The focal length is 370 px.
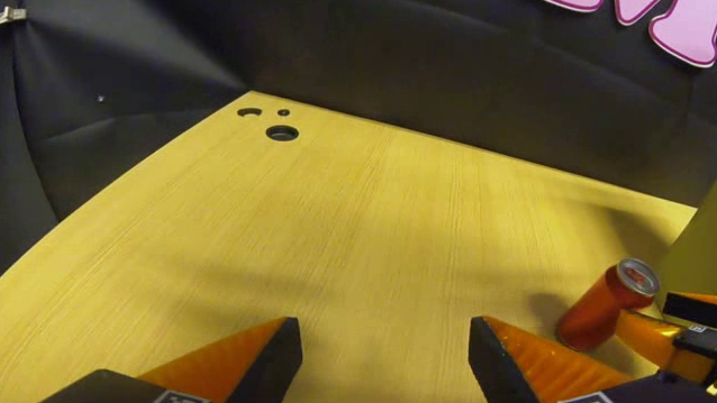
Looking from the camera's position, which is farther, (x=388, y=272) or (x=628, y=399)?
(x=388, y=272)

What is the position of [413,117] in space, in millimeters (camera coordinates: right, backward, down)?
(95, -613, -168)

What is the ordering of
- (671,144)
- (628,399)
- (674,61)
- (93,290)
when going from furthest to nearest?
(671,144), (674,61), (93,290), (628,399)

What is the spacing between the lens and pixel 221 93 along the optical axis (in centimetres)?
65.6

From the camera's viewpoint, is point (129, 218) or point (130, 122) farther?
point (130, 122)

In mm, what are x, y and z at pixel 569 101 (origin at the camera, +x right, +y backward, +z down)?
(343, -494, -179)

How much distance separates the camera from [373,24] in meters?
0.484

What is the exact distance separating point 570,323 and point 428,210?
253 mm

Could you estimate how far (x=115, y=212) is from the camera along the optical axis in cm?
37.0

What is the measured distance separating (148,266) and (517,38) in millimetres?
580

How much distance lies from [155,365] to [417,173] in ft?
1.522

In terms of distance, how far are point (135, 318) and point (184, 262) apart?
91 mm

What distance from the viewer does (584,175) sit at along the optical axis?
611 millimetres

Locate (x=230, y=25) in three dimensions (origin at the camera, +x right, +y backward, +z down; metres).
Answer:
(-0.229, -0.529, -0.340)

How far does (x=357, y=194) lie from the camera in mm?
490

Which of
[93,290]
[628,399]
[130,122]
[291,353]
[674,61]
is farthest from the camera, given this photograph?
[130,122]

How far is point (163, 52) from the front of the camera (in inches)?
21.60

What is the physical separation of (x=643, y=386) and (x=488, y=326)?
0.078 metres

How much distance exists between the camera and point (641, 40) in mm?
366

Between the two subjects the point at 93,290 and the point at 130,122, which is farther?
the point at 130,122

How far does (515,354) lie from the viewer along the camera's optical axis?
11.4 centimetres

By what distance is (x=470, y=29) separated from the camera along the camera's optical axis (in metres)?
0.452

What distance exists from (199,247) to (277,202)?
0.405 feet
